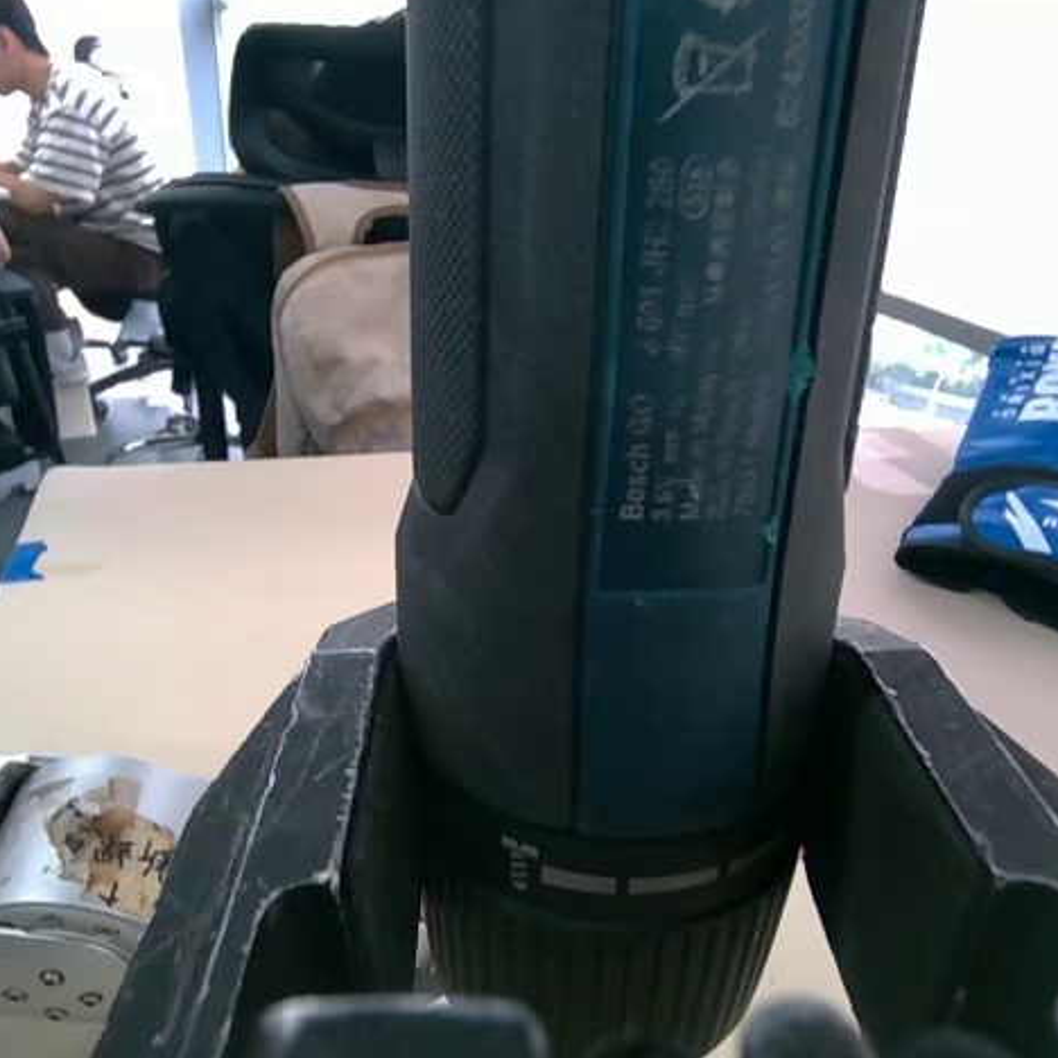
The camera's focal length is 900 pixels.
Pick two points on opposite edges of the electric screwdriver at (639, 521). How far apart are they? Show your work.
Real size ≈ 3.3 cm
Endpoints: (403, 516), (842, 526)
Size in pixels = √((842 - 403)² + (526 - 516)²) = 439 px
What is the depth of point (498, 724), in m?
0.068
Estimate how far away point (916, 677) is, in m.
0.071
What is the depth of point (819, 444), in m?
0.063
